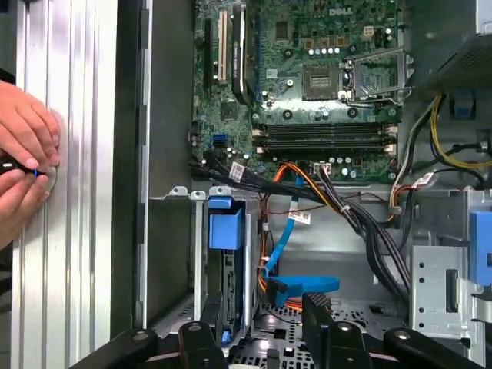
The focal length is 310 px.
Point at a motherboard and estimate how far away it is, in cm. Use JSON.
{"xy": [296, 84], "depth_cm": 36.7}
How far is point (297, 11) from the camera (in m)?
0.369
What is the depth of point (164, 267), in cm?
30.8
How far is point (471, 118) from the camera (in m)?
0.339
